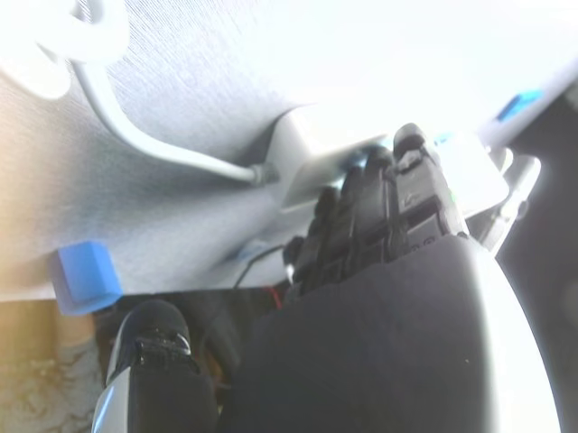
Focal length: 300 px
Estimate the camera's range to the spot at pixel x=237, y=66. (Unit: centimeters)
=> About 11.9 cm.
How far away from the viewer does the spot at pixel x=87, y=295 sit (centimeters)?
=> About 16.7 cm.
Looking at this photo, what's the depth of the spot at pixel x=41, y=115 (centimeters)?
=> About 9.7 cm.
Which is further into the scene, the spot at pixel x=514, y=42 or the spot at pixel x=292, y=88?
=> The spot at pixel x=514, y=42.
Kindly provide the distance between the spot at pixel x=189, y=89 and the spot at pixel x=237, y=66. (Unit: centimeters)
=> About 2.1 cm.
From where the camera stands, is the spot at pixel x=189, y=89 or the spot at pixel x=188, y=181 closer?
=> The spot at pixel x=189, y=89.
